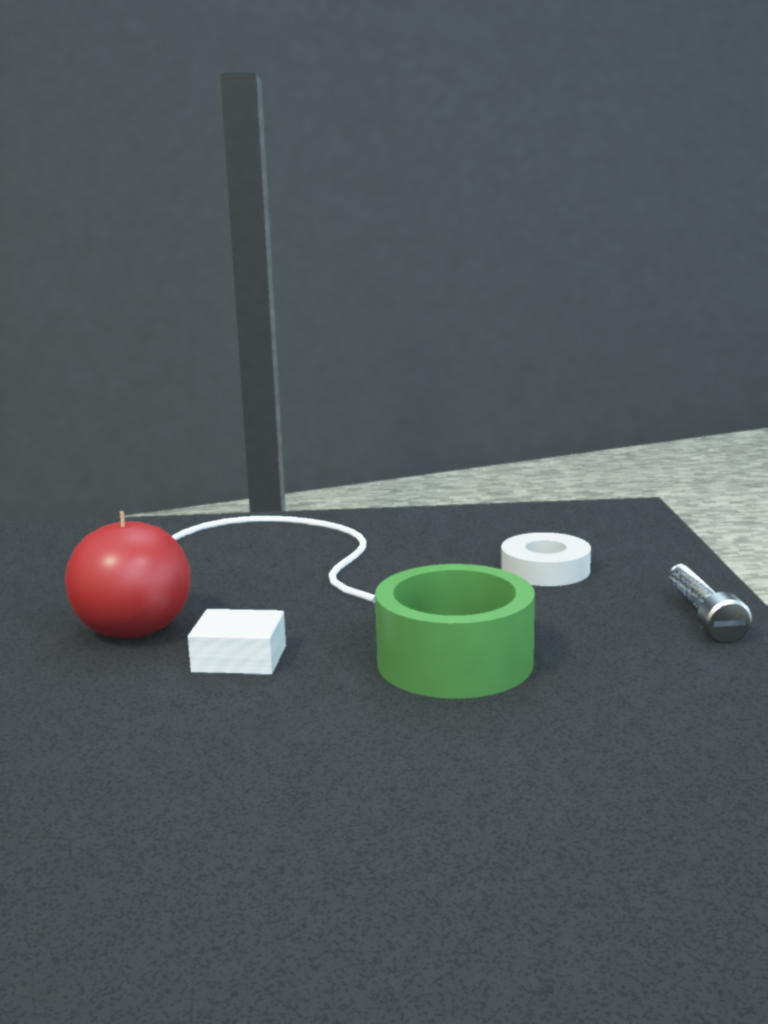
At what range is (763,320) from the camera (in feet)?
13.726

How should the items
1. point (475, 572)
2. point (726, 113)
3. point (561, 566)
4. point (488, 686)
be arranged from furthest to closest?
point (726, 113) > point (561, 566) > point (475, 572) > point (488, 686)

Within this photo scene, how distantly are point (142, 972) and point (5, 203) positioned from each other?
118.28 inches

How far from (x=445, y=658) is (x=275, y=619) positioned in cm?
12.3

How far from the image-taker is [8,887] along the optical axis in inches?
18.59

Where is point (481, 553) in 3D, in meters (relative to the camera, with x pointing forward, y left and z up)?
(0.869, -0.079, -0.034)

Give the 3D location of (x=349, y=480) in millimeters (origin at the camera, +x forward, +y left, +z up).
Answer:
(3695, 119, 109)

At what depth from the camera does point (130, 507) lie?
11.248 ft

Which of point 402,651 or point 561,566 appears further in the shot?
point 561,566

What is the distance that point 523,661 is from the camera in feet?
2.116

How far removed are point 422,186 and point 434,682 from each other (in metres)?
3.109

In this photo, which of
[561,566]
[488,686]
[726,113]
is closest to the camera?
[488,686]

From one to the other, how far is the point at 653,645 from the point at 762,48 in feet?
12.483

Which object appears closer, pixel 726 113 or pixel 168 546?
pixel 168 546

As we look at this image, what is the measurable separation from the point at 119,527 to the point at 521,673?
0.281m

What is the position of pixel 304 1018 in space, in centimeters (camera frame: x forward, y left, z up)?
(39.4, 2.9, -18.6)

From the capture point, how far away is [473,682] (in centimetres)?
62.8

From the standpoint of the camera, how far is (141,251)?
10.595 ft

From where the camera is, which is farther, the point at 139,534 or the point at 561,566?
the point at 561,566

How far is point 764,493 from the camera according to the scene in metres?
3.474

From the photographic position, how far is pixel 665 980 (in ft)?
1.337

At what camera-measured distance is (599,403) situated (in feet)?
13.119

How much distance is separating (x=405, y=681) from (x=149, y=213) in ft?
9.336
